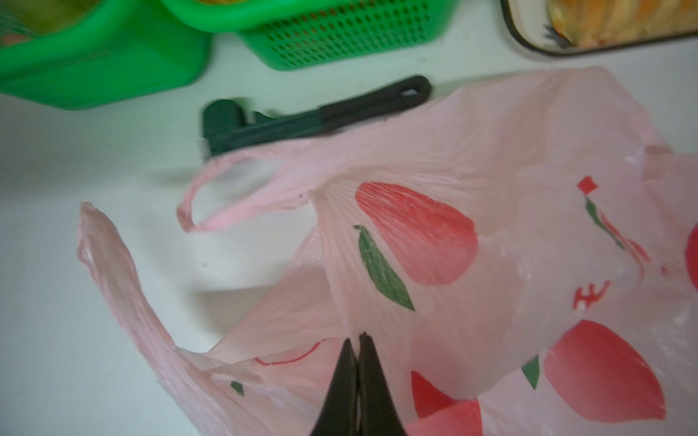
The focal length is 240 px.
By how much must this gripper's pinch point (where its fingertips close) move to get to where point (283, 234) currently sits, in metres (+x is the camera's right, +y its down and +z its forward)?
(-0.069, -0.031, 0.133)

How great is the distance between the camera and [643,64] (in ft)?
0.685

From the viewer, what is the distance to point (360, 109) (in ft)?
0.737

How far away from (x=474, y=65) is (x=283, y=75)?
0.190 metres

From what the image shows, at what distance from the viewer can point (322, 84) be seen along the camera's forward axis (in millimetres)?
247

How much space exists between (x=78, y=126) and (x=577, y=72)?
0.516 metres

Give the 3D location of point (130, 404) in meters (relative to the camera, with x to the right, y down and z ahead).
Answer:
(-0.207, 0.164, 0.222)

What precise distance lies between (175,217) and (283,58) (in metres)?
0.181

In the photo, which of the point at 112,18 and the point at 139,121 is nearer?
the point at 112,18

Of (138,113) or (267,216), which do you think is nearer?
(267,216)

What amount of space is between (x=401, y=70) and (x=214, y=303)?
0.273m

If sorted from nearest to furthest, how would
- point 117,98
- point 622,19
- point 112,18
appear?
point 112,18, point 622,19, point 117,98

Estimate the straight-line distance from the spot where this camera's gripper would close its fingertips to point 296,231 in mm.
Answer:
147

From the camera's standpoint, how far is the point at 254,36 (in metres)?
0.193

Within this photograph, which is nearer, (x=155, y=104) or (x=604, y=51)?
(x=604, y=51)

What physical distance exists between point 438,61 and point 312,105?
128 mm

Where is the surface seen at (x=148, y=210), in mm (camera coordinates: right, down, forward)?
(-216, -2, 252)

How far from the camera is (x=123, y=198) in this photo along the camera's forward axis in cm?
25.8

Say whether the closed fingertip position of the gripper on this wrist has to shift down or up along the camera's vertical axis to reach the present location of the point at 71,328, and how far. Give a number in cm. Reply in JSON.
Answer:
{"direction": "down", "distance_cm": 5.8}

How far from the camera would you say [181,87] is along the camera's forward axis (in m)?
0.269

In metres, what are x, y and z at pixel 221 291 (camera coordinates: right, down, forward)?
(-0.127, 0.069, 0.227)

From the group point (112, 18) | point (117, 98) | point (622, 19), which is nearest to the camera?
point (112, 18)

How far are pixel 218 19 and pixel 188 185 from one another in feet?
0.501

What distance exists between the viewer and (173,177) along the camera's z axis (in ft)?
0.832

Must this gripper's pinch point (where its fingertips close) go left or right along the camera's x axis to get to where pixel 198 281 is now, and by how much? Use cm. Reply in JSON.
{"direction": "left", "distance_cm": 15.1}

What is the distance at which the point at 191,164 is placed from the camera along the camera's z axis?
253 mm

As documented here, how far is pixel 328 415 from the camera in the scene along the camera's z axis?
0.060m
